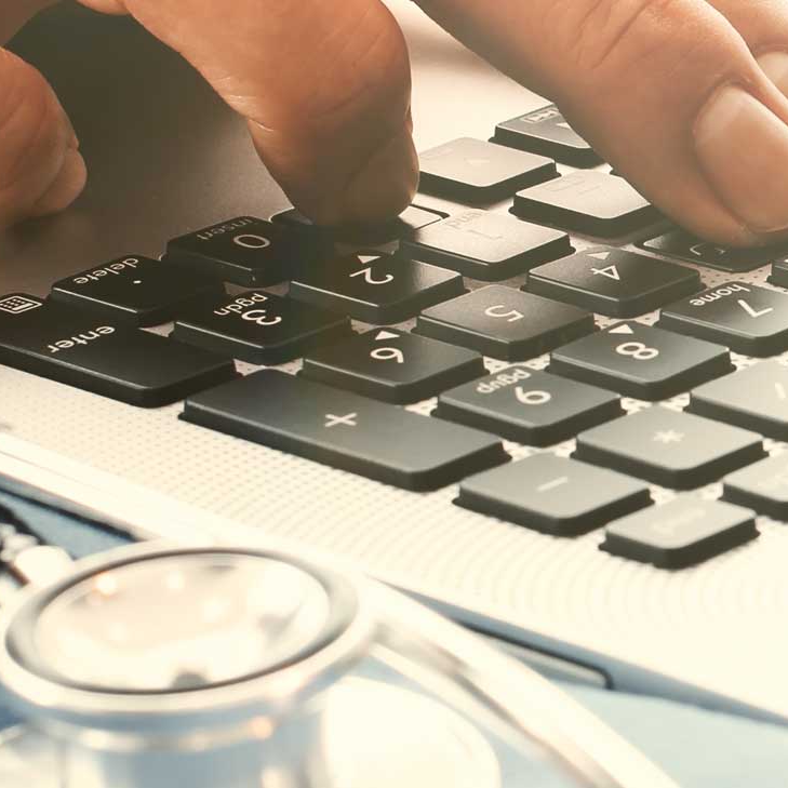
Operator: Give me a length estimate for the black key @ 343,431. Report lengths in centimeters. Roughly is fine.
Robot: 3 cm
